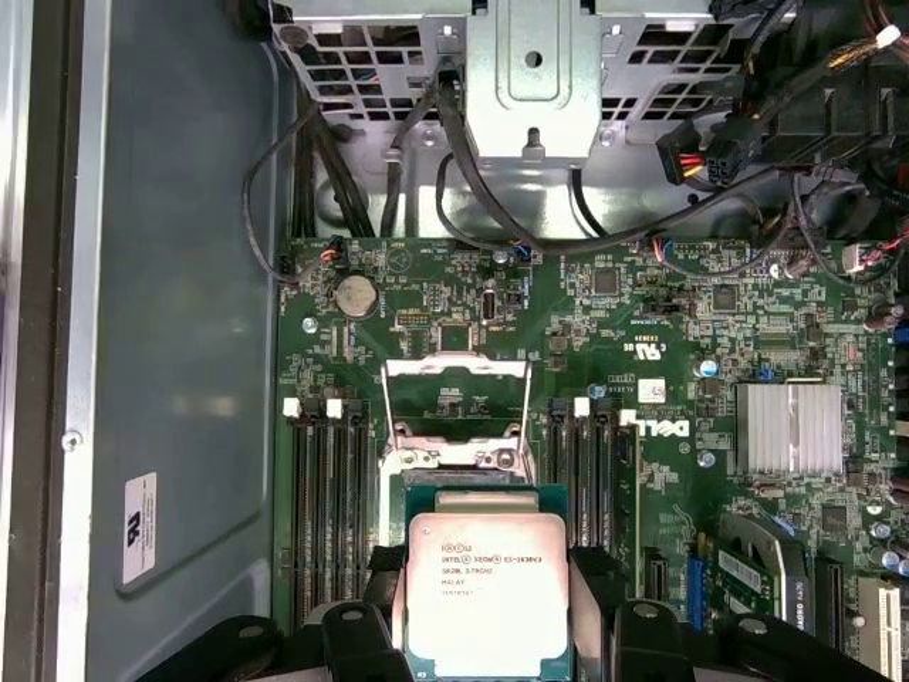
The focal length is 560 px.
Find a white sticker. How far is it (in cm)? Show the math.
Location: (139, 526)
Endpoints: (139, 476), (139, 576)
Size in the image = 576 - 476 = 100 px
Physical size ≈ 3.0 cm
Distance = focal length × physical size / size in the image = 560 × 3.0 / 100 = 16.8 cm
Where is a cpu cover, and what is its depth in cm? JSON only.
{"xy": [490, 367], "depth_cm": 27.4}
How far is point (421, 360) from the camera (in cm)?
27.3
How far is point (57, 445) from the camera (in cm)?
13.0
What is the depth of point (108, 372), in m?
0.15
